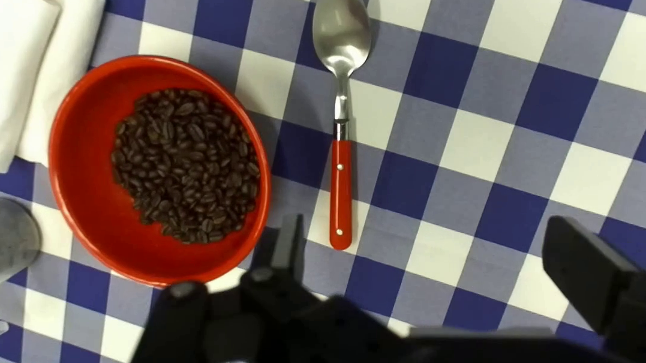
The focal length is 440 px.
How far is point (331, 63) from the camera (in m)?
0.306
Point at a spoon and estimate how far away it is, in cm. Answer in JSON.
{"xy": [340, 187], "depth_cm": 32.2}
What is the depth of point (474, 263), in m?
0.334
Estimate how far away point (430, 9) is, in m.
0.296
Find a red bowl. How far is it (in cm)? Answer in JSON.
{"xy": [84, 175], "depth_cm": 32.8}
